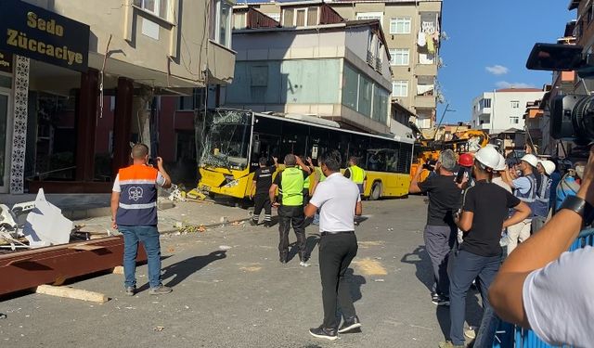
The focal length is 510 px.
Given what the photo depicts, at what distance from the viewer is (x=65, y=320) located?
17.5 feet

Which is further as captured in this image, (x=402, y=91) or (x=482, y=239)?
(x=402, y=91)

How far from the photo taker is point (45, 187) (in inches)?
499

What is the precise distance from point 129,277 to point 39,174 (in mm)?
10423

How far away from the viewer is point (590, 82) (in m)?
3.21

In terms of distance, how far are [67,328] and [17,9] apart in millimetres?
7536

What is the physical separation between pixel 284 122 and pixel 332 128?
3461 millimetres

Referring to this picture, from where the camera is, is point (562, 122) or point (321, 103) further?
point (321, 103)

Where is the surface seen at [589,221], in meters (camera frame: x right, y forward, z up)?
(0.90, 1.58, -0.15)

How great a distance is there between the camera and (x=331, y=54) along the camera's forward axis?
2605cm

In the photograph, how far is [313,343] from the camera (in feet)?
16.0

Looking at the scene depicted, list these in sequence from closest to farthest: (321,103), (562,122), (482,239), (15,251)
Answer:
(562,122)
(482,239)
(15,251)
(321,103)

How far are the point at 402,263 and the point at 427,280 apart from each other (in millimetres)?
1333

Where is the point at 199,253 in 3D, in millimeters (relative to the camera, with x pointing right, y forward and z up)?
(-1814, 9484, -1479)

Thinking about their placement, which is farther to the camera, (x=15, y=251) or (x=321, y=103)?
(x=321, y=103)

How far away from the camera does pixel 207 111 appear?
56.7 ft

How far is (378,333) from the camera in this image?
17.2ft

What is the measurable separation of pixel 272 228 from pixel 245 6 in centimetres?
1940

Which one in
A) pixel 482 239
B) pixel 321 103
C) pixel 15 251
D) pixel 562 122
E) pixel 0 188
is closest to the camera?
pixel 562 122

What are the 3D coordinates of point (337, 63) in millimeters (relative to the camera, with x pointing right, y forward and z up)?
(2043, 25906, 5588)

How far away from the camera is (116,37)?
1297cm

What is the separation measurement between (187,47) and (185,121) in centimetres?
1572

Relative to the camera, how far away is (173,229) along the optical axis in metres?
12.1
